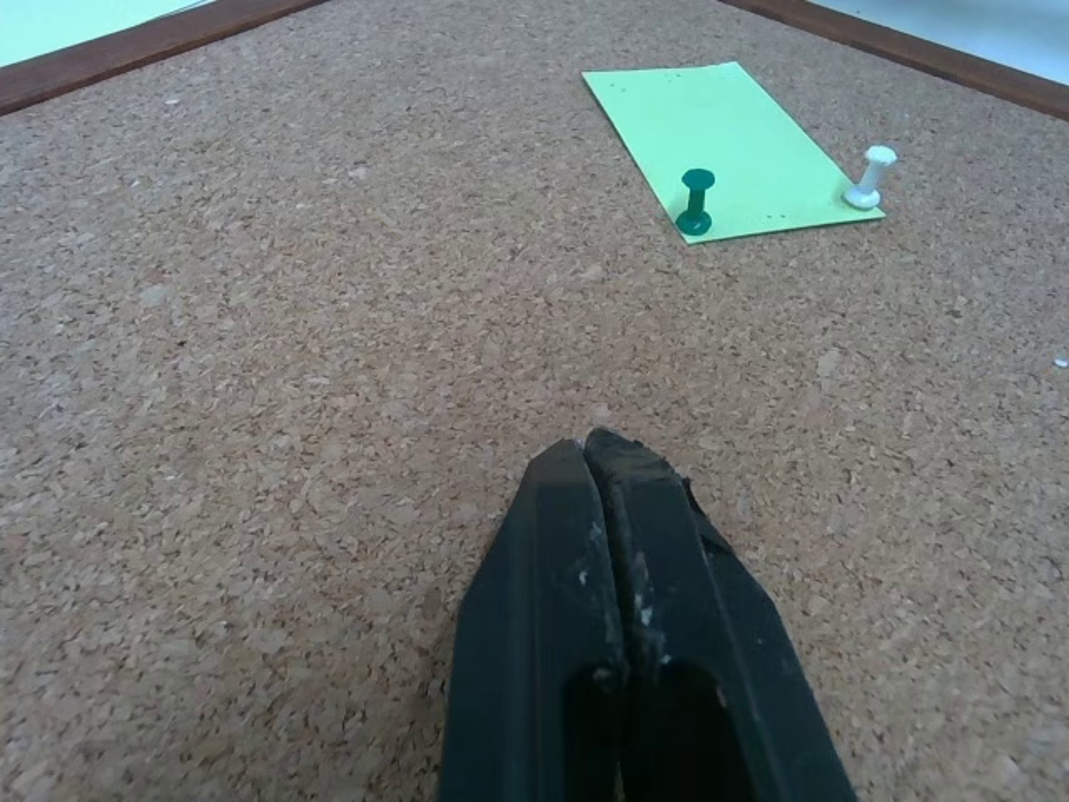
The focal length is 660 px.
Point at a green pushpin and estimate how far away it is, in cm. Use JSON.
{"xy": [697, 199], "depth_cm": 13.9}
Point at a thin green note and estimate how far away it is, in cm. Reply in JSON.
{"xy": [719, 126], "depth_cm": 17.4}
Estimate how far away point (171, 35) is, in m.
0.18
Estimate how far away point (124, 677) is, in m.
0.08
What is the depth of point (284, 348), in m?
0.12
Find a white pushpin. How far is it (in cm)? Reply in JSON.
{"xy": [869, 176], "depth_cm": 15.0}
